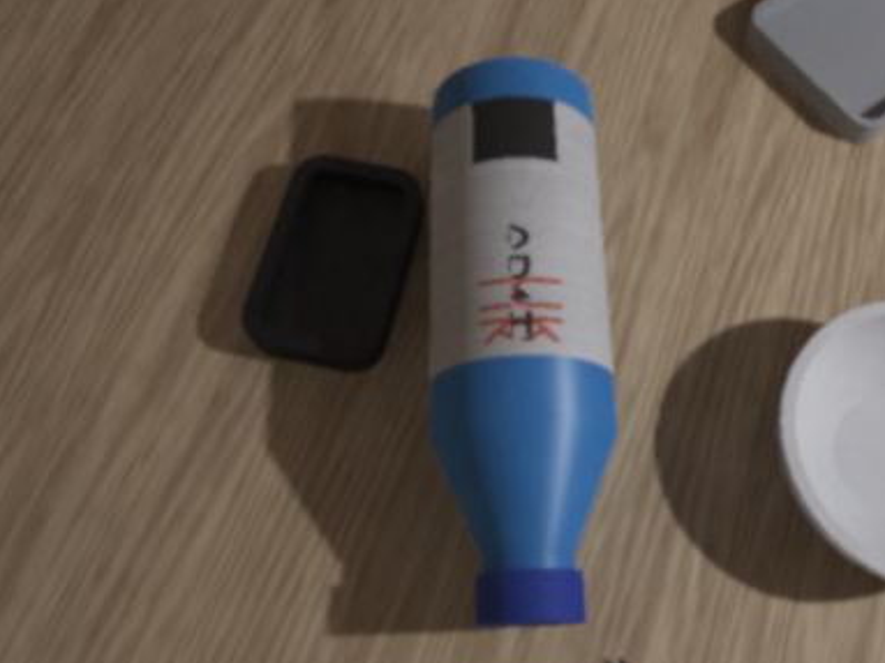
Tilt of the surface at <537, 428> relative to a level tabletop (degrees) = 25
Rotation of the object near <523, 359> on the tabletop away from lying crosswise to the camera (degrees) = 90
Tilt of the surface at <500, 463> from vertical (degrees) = 61
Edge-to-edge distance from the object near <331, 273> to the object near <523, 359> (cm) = 0.8
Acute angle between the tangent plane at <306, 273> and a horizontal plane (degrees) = 0
